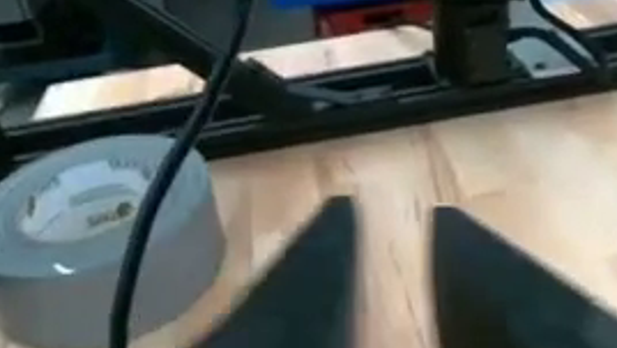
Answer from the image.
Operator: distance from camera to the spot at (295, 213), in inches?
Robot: 18.1 in
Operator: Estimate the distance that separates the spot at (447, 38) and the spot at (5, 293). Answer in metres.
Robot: 0.325 m
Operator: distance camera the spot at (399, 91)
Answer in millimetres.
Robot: 534 mm
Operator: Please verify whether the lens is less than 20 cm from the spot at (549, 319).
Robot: Yes
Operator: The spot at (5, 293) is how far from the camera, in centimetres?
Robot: 37.7 cm
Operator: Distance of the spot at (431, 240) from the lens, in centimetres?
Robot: 9.4 cm
